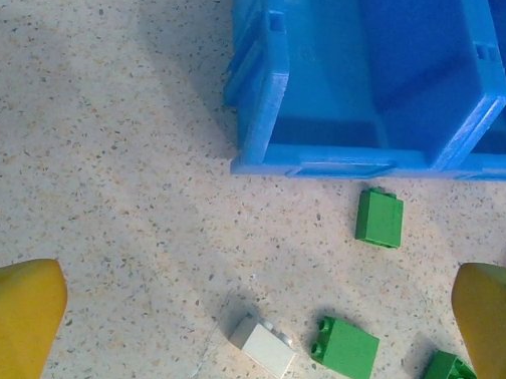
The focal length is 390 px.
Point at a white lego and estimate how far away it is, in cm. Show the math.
Pixel: (255, 336)
Opposite edges: (239, 323), (289, 363)
Span in the image = sqrt((289 - 239)**2 + (363 - 323)**2) = 64 px
Actual span ~ 4.1 cm
Depth = focal length * actual span / span in the image = 390 * 4.1 / 64 = 25.0 cm
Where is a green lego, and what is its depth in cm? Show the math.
Pixel: (344, 348)
Opposite edges: (319, 336), (372, 362)
Span in the image = sqrt((372 - 319)**2 + (362 - 336)**2) = 59 px
Actual span ~ 4.2 cm
Depth = focal length * actual span / span in the image = 390 * 4.2 / 59 = 27.8 cm
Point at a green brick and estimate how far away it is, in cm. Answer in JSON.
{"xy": [447, 366], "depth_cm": 28.6}
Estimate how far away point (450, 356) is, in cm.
29.0
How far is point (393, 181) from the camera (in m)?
0.34
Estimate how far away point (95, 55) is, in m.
0.29
